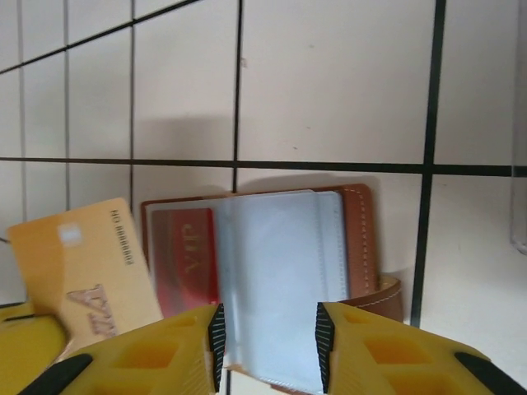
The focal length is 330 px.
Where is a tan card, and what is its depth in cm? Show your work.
Position in the image: (79, 257)
Edges: (28, 295), (143, 256)
Apparent size = √((143 − 28)² + (295 − 256)²) = 121 px
Physical size ≈ 5.5 cm
Distance = focal length × physical size ÷ apparent size = 330 × 5.5 ÷ 121 = 15.0 cm
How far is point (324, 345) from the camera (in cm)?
8.6
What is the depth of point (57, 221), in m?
0.138
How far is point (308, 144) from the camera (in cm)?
15.9
